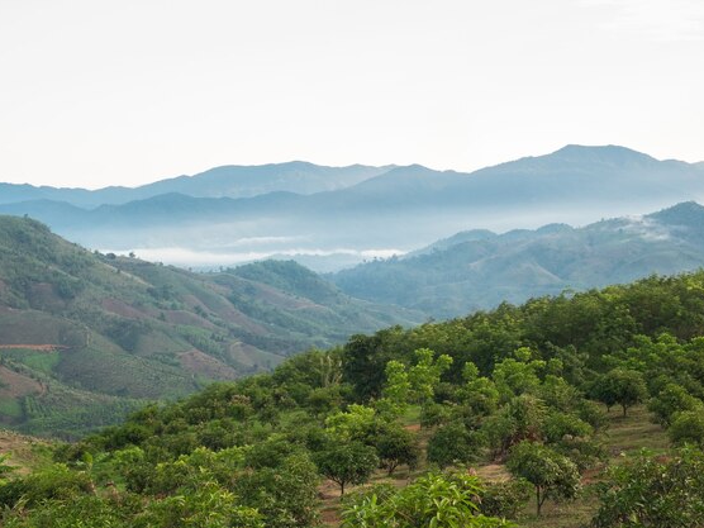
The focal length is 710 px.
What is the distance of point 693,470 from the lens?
22.9m

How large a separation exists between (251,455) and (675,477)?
27.7m

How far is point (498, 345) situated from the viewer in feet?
247

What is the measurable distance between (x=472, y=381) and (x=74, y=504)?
39.8 meters

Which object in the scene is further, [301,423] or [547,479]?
[301,423]

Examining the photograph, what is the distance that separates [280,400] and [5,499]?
39927mm

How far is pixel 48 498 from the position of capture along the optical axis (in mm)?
39458

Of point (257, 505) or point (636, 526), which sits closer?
point (636, 526)

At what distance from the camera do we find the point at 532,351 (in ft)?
245

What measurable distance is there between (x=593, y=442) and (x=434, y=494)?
903 inches

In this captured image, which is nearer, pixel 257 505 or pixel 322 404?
pixel 257 505

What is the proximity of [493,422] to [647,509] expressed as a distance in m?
20.8

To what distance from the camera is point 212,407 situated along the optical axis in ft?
258

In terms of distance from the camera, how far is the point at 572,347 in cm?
7122

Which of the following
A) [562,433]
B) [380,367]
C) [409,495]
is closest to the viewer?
[409,495]

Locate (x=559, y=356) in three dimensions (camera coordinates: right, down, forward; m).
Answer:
(20.64, 9.22, 70.51)

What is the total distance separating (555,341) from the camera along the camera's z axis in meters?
76.9

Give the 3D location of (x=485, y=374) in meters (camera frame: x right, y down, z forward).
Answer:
(13.96, 11.52, 74.09)

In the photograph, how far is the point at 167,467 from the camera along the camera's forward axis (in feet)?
144

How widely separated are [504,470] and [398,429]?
720cm

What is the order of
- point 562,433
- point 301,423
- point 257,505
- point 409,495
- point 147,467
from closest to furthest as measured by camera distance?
point 409,495, point 257,505, point 562,433, point 147,467, point 301,423

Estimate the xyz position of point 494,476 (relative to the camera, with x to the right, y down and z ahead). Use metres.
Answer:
(7.85, 11.72, 39.03)

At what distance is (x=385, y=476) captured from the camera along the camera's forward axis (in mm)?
44838
